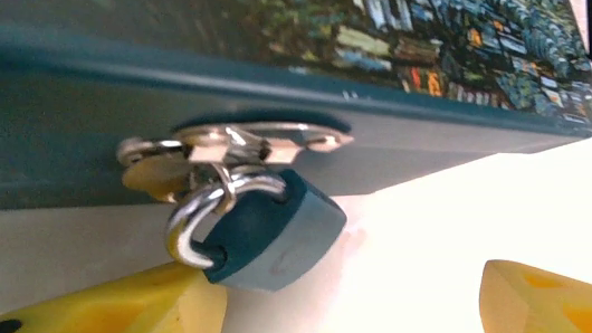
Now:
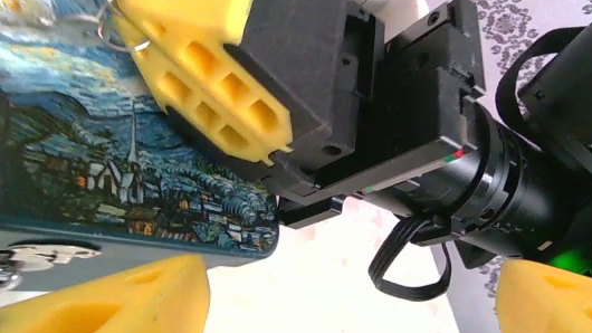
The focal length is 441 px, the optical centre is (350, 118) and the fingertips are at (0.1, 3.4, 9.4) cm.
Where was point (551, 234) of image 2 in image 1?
out of view
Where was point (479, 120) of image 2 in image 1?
out of view
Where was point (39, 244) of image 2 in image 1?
[232, 123]
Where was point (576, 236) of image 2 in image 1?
out of view
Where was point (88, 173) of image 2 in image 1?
out of view
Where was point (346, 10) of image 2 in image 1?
out of view
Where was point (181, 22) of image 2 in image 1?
out of view
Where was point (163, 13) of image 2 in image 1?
out of view
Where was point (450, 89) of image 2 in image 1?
out of view
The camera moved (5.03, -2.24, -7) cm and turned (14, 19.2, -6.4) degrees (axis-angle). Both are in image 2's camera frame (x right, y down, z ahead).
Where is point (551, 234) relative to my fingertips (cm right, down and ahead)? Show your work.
Match in image 1: out of view, so can't triangulate
Depth by eye ≈ 19.2 cm
Right of the camera = (x - centre x) × depth / focal length = (551 - 350) × 19.2 / 441 = 8.8 cm
Down from the camera = (y - centre y) × depth / focal length = (234 - 118) × 19.2 / 441 = 5.1 cm
Offset = (right, down, depth) - fingertips = (8.8, 5.1, 19.2) - (0.1, 3.4, 9.4) = (8.7, 1.7, 9.8) cm
Between the fingers? no
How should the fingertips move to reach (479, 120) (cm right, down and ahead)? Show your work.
Match in image 1: out of view, so can't triangulate
Depth by eye ≈ 16.8 cm
Right of the camera = (x - centre x) × depth / focal length = (479 - 350) × 16.8 / 441 = 4.9 cm
Down from the camera = (y - centre y) × depth / focal length = (120 - 118) × 16.8 / 441 = 0.1 cm
Offset = (right, down, depth) - fingertips = (4.9, 0.1, 16.8) - (0.1, 3.4, 9.4) = (4.8, -3.3, 7.4) cm
Between the fingers? no
